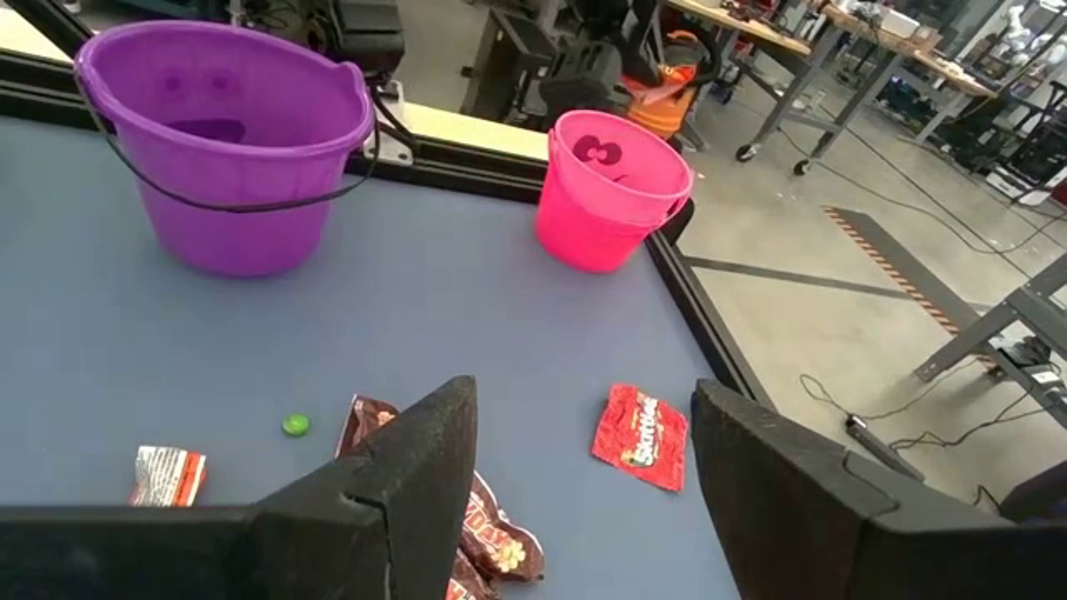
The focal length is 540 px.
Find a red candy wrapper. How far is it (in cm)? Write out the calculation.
Pixel: (639, 442)
Endpoints: (602, 418), (684, 452)
Size in the image = √((684 − 602)² + (452 − 418)²) = 89 px
Actual size ≈ 7.1 cm
Distance from the camera = focal length × actual size / size in the image = 540 × 7.1 / 89 = 43.1 cm
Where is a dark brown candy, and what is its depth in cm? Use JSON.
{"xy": [502, 547], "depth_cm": 30.9}
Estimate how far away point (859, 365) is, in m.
2.25
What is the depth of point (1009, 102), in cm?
507.0
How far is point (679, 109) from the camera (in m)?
3.04
